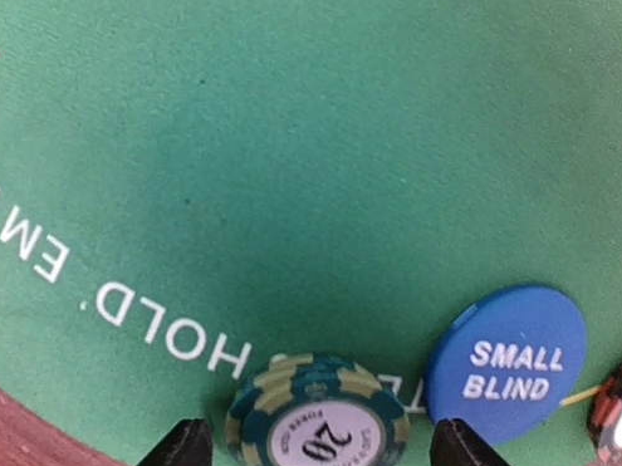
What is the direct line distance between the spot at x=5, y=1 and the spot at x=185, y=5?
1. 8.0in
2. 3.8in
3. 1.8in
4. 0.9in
3.
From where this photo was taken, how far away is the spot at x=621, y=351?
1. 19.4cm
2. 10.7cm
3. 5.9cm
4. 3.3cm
2.
